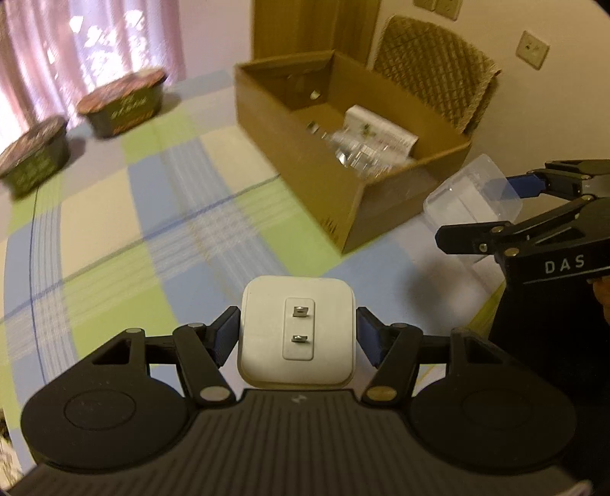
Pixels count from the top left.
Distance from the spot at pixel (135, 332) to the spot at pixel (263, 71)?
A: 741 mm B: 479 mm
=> B
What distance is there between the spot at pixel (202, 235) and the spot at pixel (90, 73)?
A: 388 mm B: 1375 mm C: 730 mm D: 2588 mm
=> B
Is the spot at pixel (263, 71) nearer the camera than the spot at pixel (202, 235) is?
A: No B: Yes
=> A
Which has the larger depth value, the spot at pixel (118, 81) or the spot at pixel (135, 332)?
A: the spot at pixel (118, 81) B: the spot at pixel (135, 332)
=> A
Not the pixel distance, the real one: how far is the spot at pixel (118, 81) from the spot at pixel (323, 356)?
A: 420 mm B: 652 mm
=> B
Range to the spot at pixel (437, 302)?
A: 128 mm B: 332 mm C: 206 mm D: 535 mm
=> B
